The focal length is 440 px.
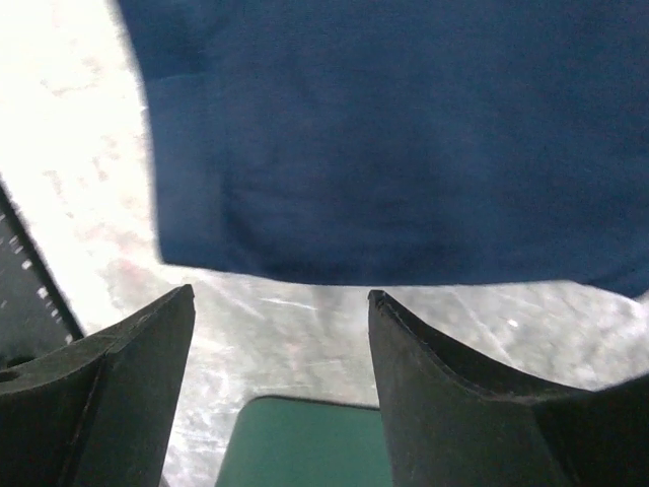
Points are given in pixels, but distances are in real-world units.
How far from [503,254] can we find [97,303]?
0.720 ft

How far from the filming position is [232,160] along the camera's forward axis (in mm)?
182

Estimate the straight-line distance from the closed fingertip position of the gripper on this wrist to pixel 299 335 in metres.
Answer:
0.110

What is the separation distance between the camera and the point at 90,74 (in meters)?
0.176

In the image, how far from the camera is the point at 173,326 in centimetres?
12.2

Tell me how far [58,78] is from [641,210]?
0.243m

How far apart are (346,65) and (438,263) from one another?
3.64 inches

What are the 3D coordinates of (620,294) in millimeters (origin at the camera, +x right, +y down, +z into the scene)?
(143, 25, 222)

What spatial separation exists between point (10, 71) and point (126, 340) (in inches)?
6.15

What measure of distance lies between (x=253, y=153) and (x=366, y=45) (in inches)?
2.36

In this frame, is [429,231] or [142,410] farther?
[429,231]

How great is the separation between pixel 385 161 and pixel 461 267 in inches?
2.35

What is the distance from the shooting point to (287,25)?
0.501ft

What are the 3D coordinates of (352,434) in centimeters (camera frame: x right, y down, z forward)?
(1.6, 11.4, 26.3)

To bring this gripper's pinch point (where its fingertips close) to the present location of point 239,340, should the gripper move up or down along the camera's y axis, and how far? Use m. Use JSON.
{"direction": "down", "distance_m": 0.039}

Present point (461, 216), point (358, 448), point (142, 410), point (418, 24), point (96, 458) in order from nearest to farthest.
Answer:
point (96, 458) < point (142, 410) < point (418, 24) < point (461, 216) < point (358, 448)

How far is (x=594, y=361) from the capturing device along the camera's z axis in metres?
0.248

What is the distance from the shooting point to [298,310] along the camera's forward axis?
9.52 inches

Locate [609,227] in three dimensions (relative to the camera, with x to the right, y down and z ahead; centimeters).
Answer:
(11.4, -0.6, 18.3)

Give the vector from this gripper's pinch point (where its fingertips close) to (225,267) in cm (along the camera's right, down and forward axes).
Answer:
(-3.1, -0.7, 5.6)

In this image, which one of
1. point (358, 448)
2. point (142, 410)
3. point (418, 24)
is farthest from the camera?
point (358, 448)

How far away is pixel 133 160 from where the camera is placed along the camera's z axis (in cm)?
19.7

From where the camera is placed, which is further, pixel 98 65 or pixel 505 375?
pixel 98 65

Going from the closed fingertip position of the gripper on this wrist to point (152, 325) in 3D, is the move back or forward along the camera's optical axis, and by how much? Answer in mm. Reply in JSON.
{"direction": "back", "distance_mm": 45}

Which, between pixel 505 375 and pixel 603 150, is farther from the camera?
pixel 603 150

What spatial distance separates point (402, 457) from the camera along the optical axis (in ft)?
0.325

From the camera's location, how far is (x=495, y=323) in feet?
0.778
